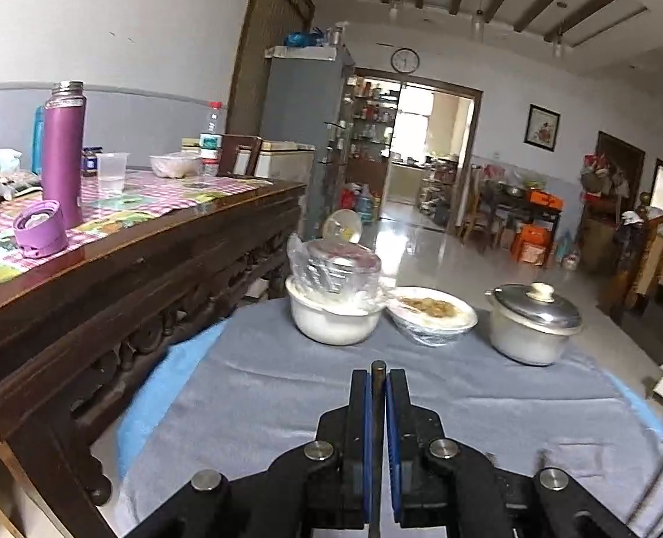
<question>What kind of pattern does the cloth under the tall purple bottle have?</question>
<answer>It has a pink and white checked pattern with colourful pictures on it.</answer>
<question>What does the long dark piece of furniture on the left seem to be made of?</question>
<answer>Dark carved wood</answer>
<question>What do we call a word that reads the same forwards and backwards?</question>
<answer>A palindrome</answer>
<question>How far apart are the lidded pot seen at (533, 322) and point (527, 456) in real space, point to point, in millimetres? A rough figure will do. Number only.</question>
<answer>269</answer>
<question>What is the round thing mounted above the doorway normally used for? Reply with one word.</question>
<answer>Timekeeping</answer>
<question>The grey cloth seen at (268, 401) is how far from the camera, in millimetres? A rough figure will do. Number only.</question>
<answer>455</answer>
